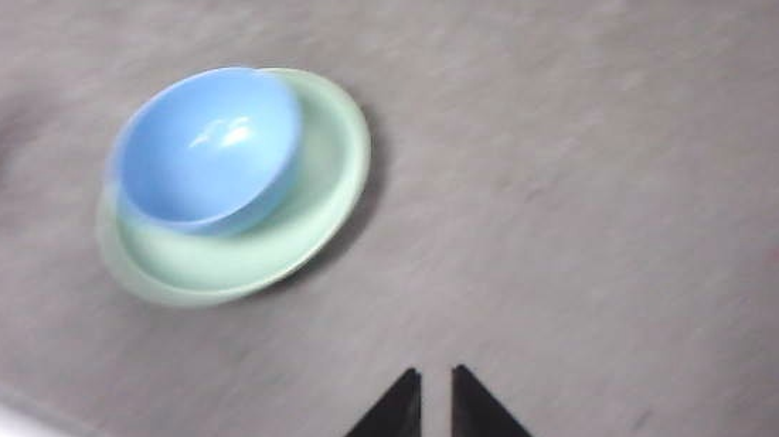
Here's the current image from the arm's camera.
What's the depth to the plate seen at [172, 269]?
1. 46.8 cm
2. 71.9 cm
1
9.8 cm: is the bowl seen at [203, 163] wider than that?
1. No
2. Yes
2
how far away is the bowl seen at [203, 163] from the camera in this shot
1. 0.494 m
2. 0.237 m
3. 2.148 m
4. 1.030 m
1
